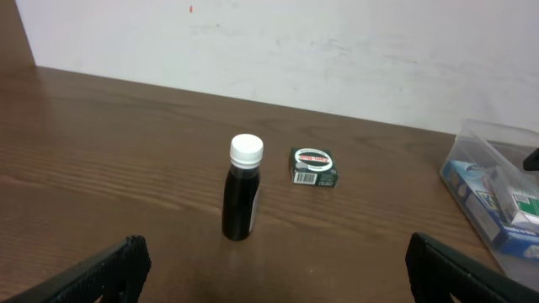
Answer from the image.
- depth of the small black bottle
- about 25.8cm
- I need the width of the small black bottle.
- about 3.2cm
- Would the small dark green box go between two walls 14cm apart?
- yes
